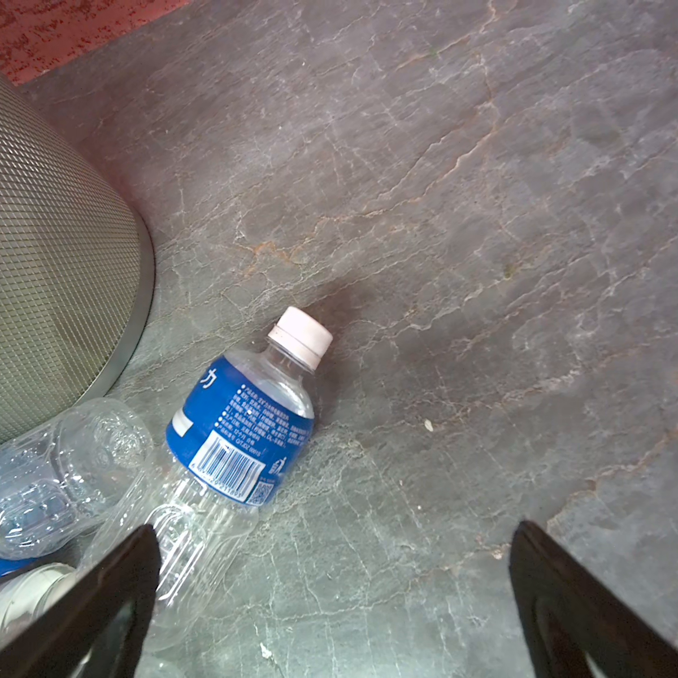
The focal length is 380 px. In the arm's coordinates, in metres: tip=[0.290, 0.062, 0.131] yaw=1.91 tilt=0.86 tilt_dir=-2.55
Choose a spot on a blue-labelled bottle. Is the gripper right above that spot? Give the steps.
Blue-labelled bottle: pixel (3, 512)
Spot straight below the gripper: (390, 511)
Error right in the image ≈ -0.189 m
Error up in the image ≈ 0.002 m
Image right, in the arm's axes = (cos(yaw), sin(yaw)) = (cos(1.91), sin(1.91)) = (-0.333, 0.943)
Image up, in the arm's axes = (-sin(yaw), cos(yaw)) = (-0.943, -0.333)
Move = error right · image right + error up · image up = -0.189 · (-0.333, 0.943) + 0.002 · (-0.943, -0.333) = (0.061, -0.179) m
Goal = tip + move = (0.290, 0.062) + (0.061, -0.179) = (0.351, -0.117) m
Length of the move = √(0.061² + (-0.179)²) = 0.189 m
Lined up (within 0.02 m)? 0.189 ≥ 0.02, so no
